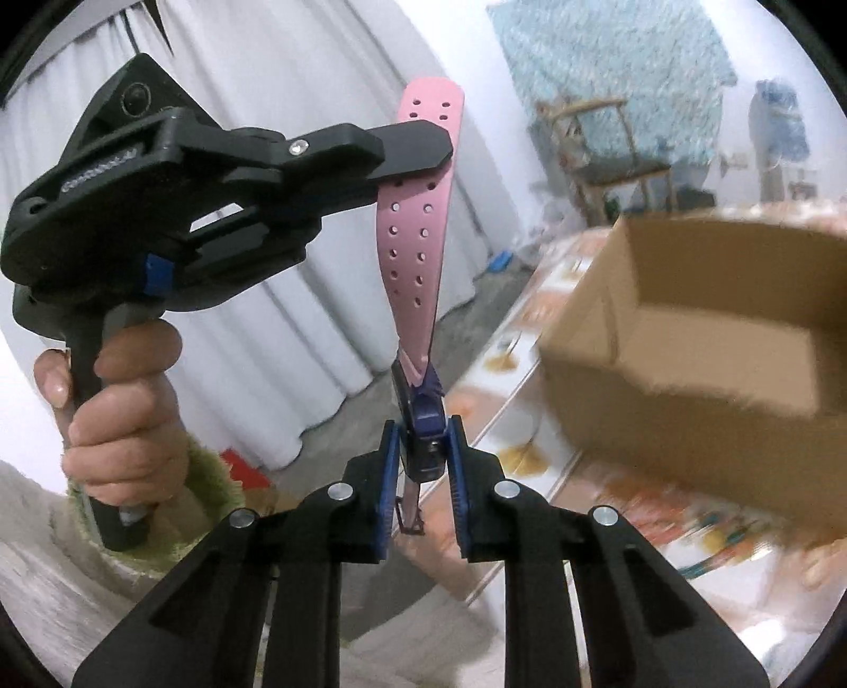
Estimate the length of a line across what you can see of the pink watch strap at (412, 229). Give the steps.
Actual size ≈ 2.1 cm
Edge pixels: (376, 225), (445, 234)
Size in the image = sqrt((445 - 376)^2 + (234 - 225)^2) = 70 px
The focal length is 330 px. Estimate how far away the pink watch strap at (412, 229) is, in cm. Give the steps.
Distance from the camera = focal length * actual size / size in the image = 330 * 2.1 / 70 = 9.9 cm
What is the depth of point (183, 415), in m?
0.955
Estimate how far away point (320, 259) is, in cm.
114.7
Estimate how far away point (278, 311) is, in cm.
111.2
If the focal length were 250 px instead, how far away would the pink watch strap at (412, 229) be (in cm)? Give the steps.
Distance from the camera = focal length * actual size / size in the image = 250 * 2.1 / 70 = 7.5 cm
